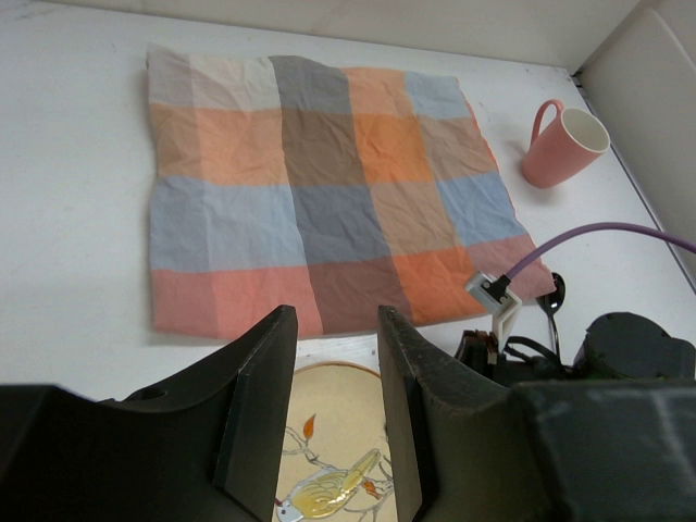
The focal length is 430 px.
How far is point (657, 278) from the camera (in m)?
0.648
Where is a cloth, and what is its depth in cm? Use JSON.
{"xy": [334, 193], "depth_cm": 50.9}
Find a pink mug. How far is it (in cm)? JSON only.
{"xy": [573, 140], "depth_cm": 55.7}
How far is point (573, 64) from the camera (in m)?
0.839
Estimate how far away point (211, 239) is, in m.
0.436
